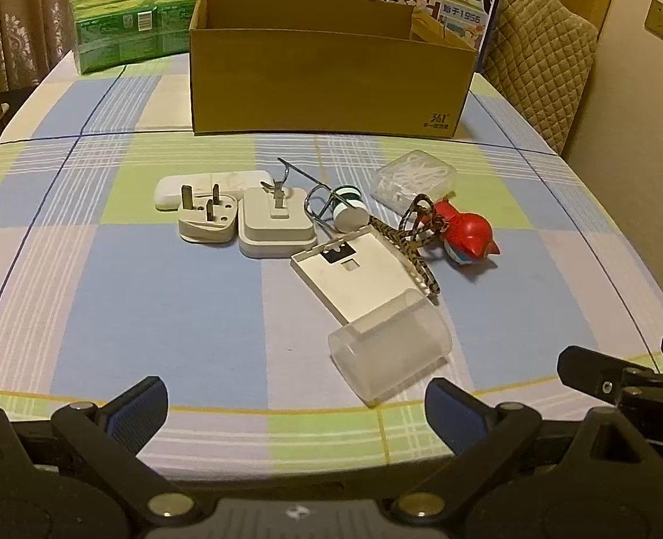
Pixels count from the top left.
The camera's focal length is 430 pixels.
The front-to-back separation from the small white bottle at [346, 208] back to the green package at [131, 24] is 17.4 cm.
The distance between the lens and the red bird toy at [469, 239] is 34.7 cm.
From the small white bottle at [346, 208] to the open cardboard box at [328, 66] it is 18.3 cm.
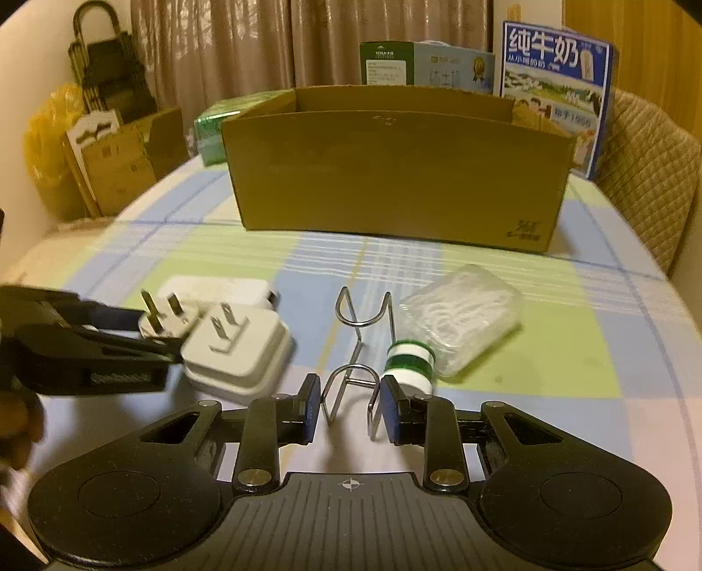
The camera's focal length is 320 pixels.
The front-to-back separation from the point at [401, 287] back to the point at [381, 49] is 15.0 cm.
The distance between the lens and the point at [296, 427] is 8.9 cm.
From the box at [395, 175] to the point at [132, 69] it is 207.6 cm.
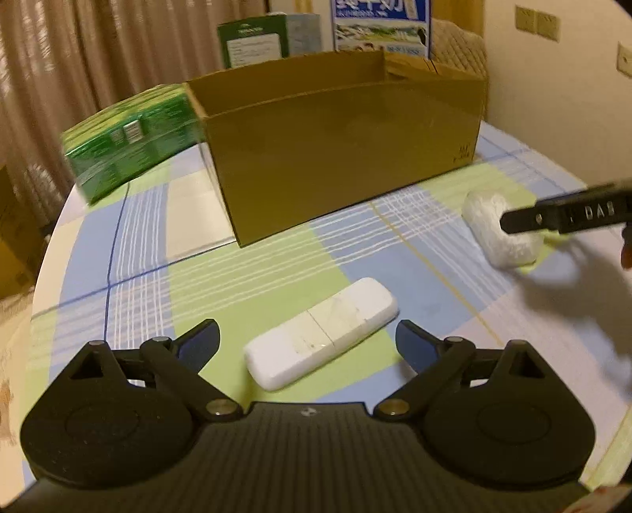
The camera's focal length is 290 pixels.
The front-to-back separation from the point at [345, 384] back to the point at [68, 340] is 2.8 cm.
The distance between the lens and the green shrink-wrapped pack at [132, 140] is 36.9 cm.
From the point at [158, 405] to the point at [347, 238] it is 23.6 cm.
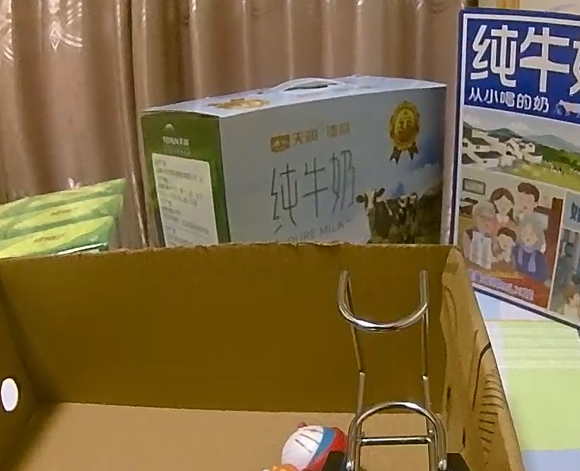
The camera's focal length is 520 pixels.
The front-to-back separation from the point at [525, 153] back to the point at [100, 153] is 109.0 cm.
The distance between the lens and the point at [82, 235] is 48.0 cm.
From the point at [426, 138] to the point at [53, 173] it is 138.1 cm.
